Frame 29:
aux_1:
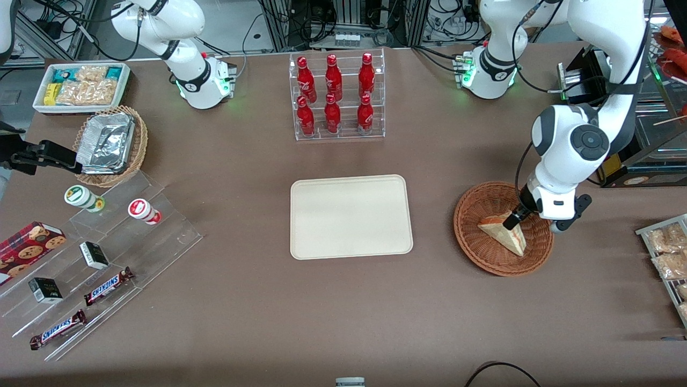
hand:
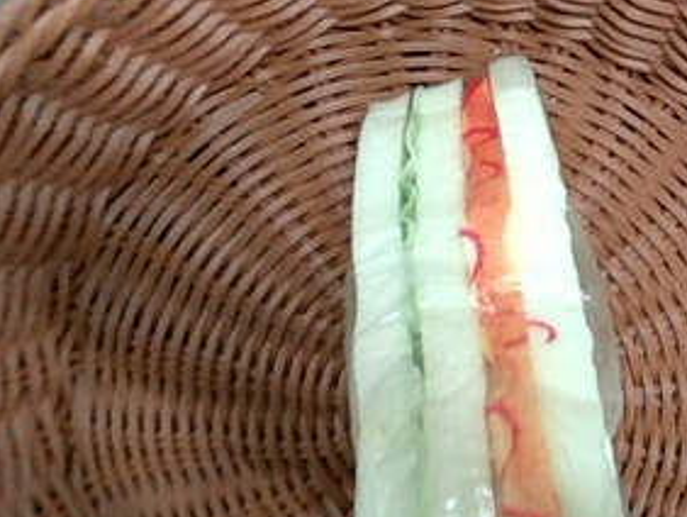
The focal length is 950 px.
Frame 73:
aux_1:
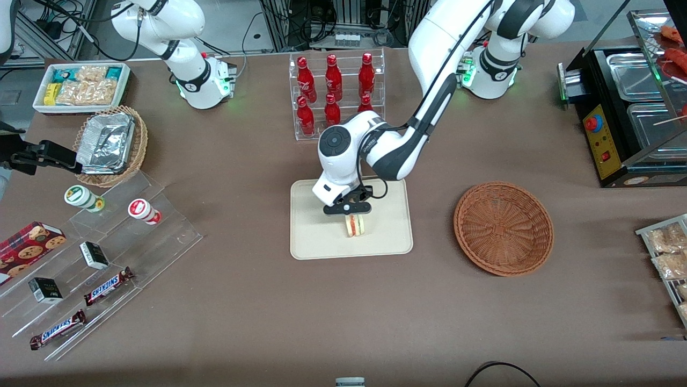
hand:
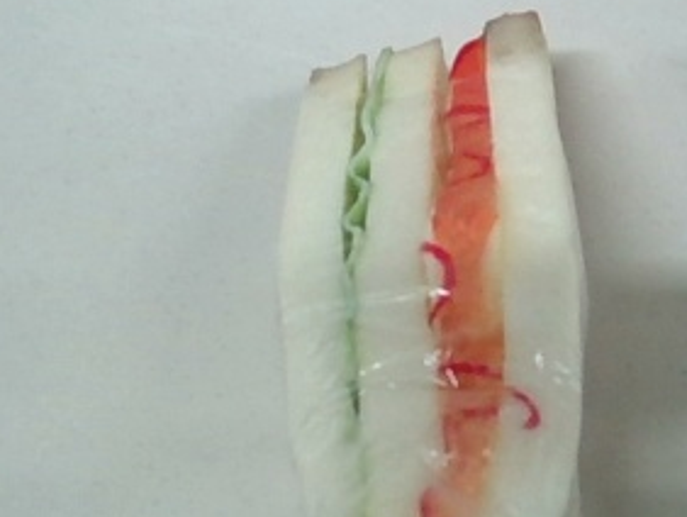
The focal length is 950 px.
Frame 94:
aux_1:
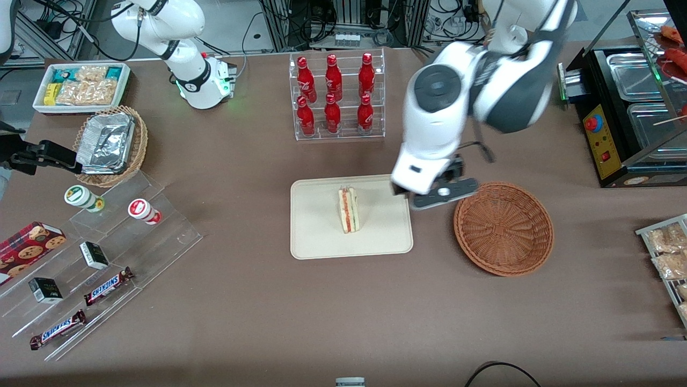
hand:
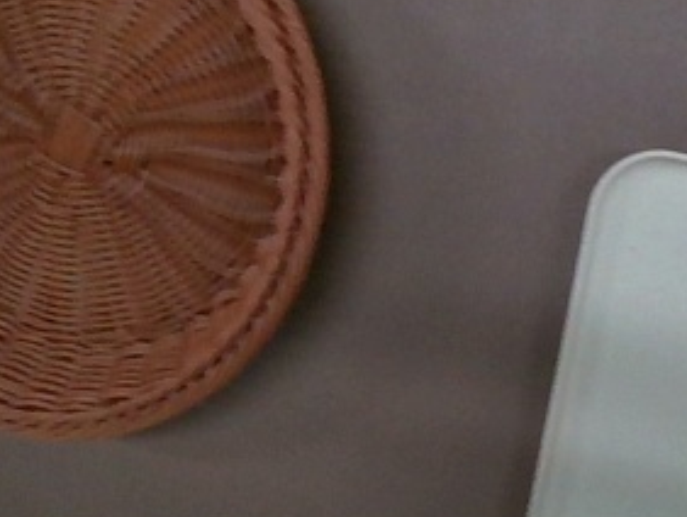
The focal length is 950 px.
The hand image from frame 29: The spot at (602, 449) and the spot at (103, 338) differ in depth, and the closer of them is the spot at (602, 449).
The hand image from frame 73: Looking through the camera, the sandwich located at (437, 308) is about 0.147 m away.
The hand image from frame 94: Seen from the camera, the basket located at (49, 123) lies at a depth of 0.526 m.
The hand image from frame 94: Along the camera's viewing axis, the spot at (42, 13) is 0.520 m out.
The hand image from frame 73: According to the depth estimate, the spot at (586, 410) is 0.214 m from the camera.
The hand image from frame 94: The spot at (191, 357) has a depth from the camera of 0.484 m.
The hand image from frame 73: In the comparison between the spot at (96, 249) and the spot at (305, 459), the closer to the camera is the spot at (305, 459).
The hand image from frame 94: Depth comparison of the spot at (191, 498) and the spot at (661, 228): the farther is the spot at (191, 498).
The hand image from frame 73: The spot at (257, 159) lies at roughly 0.228 m from the camera.
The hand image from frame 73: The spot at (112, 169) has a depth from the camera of 0.238 m.
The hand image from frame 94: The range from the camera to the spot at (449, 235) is 0.484 m.
